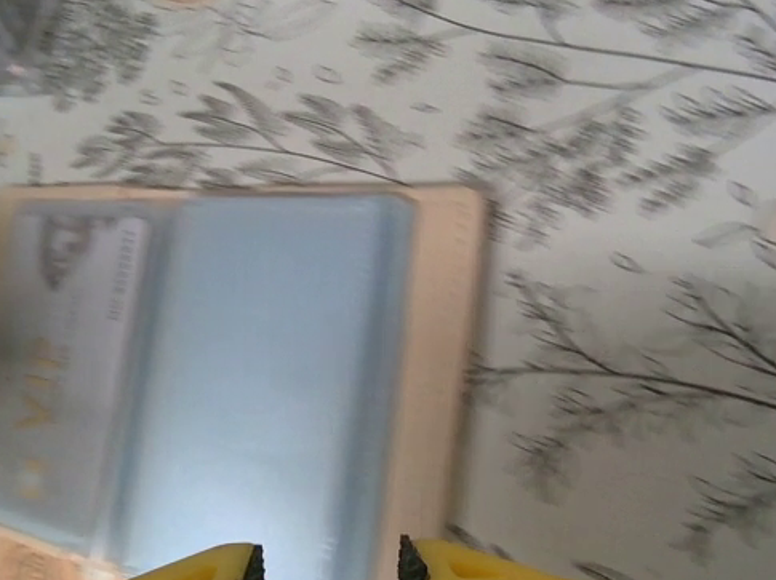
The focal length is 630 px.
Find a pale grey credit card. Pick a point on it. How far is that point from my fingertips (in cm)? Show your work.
Where the fingertips would meet: pixel (332, 569), depth ≈ 9.3 cm
Pale grey credit card: pixel (37, 475), depth ≈ 17.2 cm
Forward = object depth - fingertip depth = 17.2 - 9.3 = 7.9 cm
Right of the fingertips ≈ -8.1 cm
Down from the fingertips ≈ 0.4 cm
Distance = √(forward² + right² + down²) = √(7.9² + (-8.1)² + 0.4²) = 11.3 cm
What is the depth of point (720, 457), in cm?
11.4
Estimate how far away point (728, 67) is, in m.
0.122
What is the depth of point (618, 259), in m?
0.126
